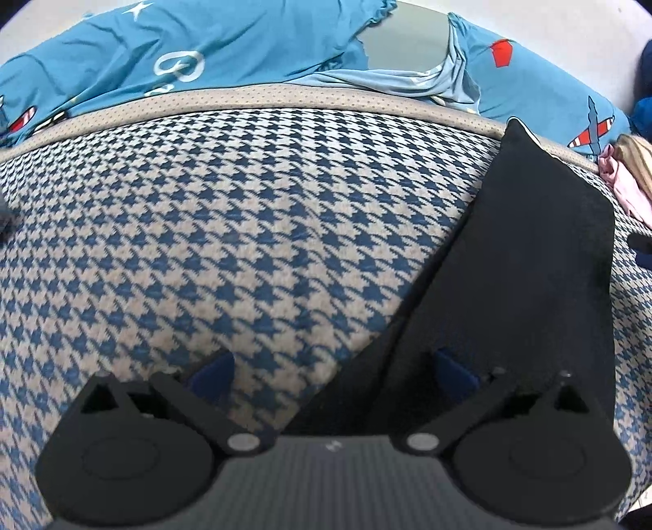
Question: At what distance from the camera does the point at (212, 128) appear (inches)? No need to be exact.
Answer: 11 inches

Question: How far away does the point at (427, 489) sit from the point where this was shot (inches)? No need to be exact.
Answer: 2 inches

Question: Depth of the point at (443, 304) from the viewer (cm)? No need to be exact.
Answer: 17 centimeters

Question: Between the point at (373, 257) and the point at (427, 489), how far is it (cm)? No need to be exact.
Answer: 18 centimeters

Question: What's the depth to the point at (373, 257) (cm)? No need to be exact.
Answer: 21 centimeters

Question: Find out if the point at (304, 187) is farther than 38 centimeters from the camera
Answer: No

